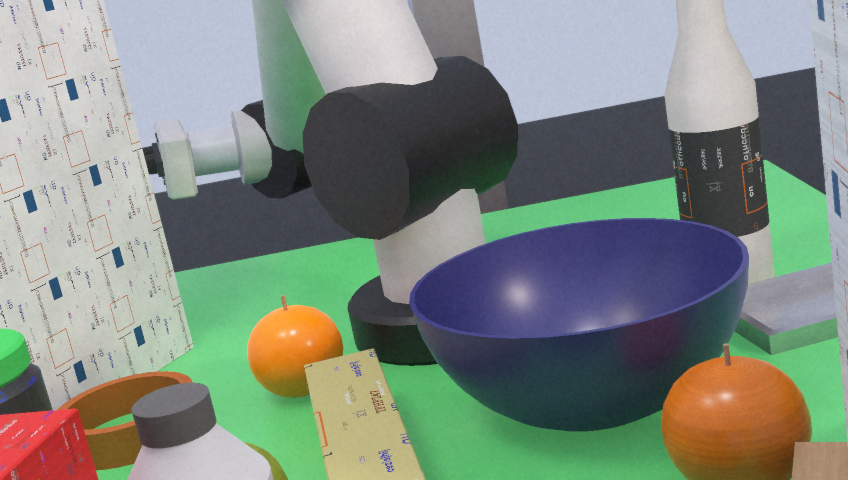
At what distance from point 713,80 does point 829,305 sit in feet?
0.532

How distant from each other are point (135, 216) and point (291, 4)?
0.197 m

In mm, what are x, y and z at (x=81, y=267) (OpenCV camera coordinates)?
(-235, 19, 764)

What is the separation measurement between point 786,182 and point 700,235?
0.368 meters

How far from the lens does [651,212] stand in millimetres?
983

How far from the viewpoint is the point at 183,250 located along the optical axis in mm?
3909

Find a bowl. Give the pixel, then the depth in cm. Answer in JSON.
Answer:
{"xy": [579, 298], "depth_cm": 71.4}

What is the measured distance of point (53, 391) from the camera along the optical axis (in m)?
0.740

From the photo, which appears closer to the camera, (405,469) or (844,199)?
(844,199)

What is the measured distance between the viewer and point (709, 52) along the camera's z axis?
2.390ft

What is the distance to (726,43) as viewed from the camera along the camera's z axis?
73.1 cm

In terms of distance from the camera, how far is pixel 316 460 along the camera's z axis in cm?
63.9

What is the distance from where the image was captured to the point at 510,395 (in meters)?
0.574

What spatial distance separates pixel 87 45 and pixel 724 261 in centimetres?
45.2

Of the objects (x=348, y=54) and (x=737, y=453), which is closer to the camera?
(x=737, y=453)

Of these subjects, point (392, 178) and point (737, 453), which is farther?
point (392, 178)

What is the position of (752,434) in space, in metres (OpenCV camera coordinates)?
(0.144, 0.085, 0.489)

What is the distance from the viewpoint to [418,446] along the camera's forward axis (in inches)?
24.88
